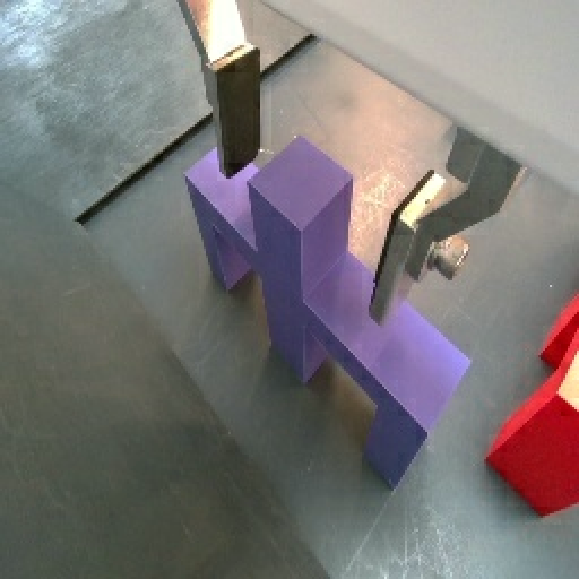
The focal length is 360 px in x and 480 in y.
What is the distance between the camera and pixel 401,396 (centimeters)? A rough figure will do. Close to 13 centimeters.
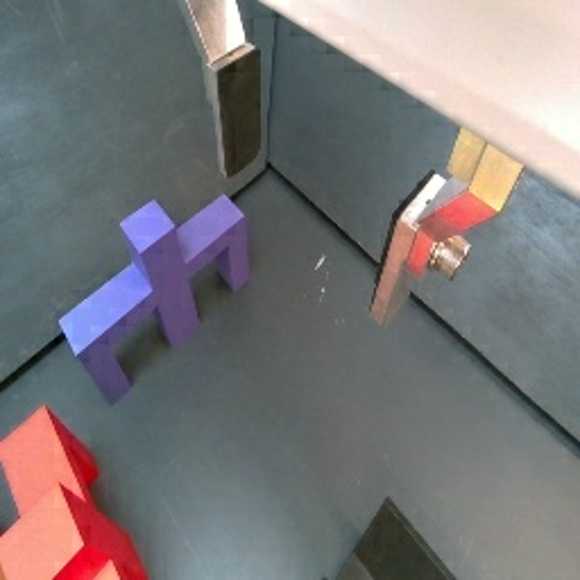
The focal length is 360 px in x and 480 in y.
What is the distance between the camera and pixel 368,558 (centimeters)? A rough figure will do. Close to 24 centimeters.
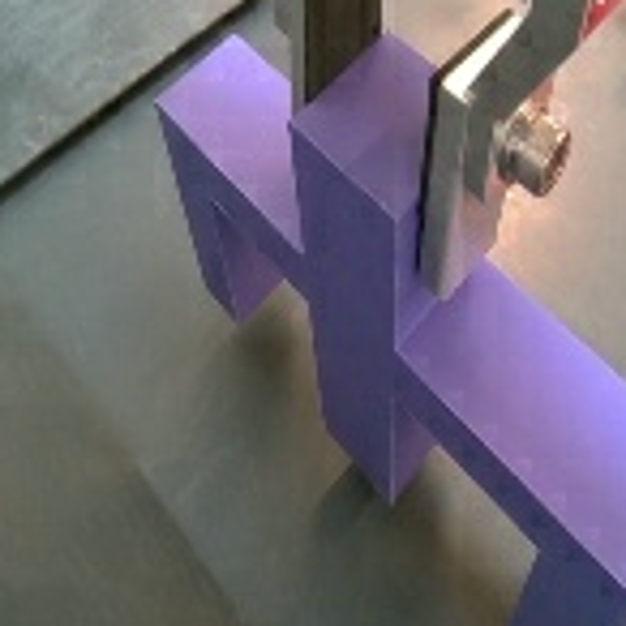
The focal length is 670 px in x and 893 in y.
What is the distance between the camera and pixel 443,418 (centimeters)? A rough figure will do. Close to 16 centimeters.
